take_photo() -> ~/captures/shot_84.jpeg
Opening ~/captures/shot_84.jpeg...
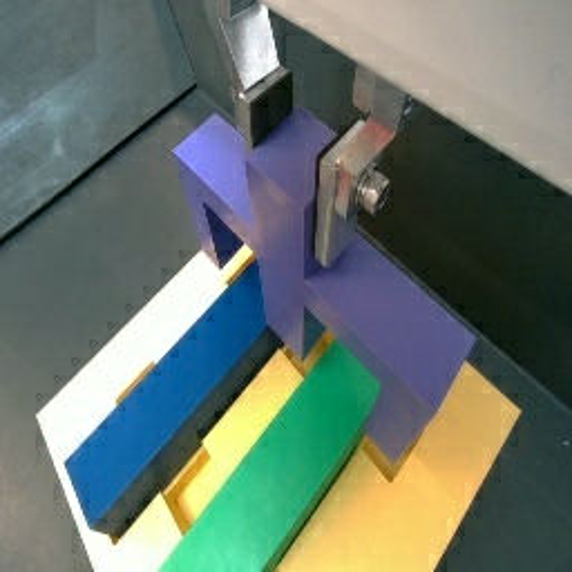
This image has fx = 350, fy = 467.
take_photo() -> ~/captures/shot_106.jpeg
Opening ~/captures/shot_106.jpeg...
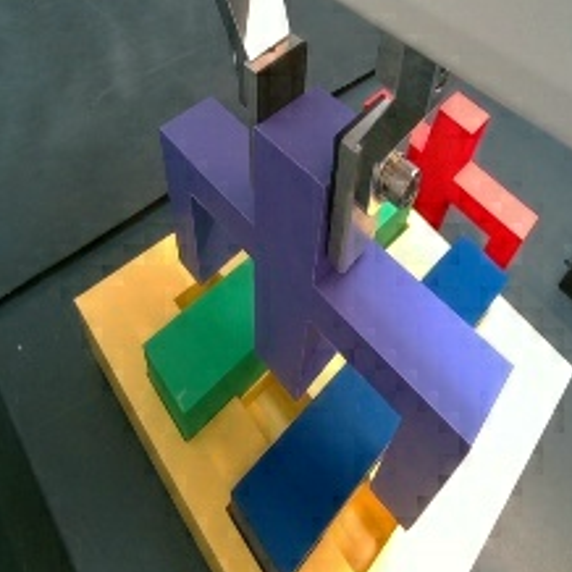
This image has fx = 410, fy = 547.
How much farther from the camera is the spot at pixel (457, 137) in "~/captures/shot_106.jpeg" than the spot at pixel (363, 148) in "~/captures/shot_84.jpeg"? 199 millimeters
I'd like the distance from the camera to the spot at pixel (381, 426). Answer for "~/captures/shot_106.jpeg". 207 millimeters
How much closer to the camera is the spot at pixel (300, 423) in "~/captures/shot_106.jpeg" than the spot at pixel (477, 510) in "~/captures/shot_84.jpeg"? 38 millimeters
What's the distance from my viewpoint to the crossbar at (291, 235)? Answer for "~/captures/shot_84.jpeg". 140 millimeters
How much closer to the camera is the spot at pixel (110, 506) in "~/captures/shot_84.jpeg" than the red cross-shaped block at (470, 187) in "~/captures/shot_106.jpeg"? 135 millimeters
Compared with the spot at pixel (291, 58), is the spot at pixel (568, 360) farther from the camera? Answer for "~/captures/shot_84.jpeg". Nope
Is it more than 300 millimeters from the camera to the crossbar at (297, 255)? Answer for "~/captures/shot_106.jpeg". Nope
